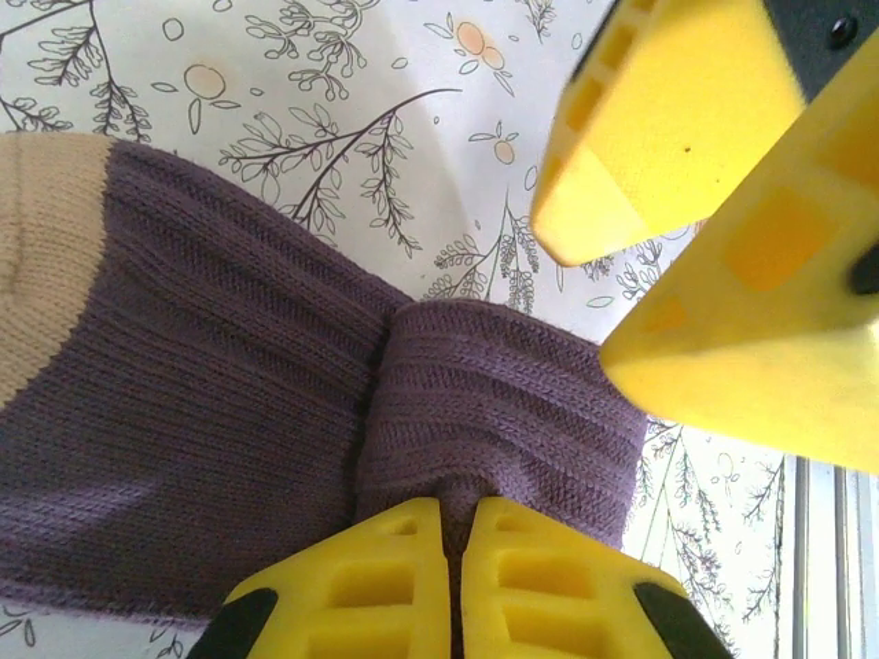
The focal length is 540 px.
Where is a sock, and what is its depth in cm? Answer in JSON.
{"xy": [190, 346], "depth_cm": 9.7}
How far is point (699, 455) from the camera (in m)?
0.19
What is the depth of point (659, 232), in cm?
11.6
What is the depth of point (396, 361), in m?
0.10
